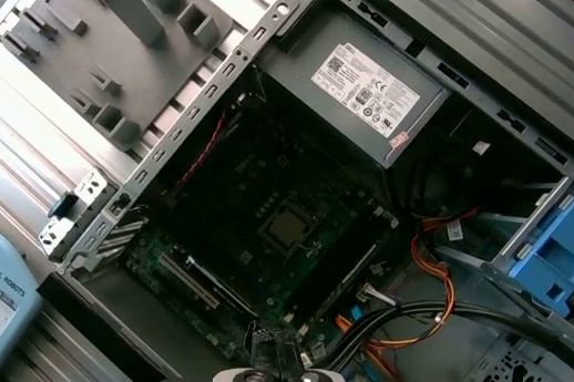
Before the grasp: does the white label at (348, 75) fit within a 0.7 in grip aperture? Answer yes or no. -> No.
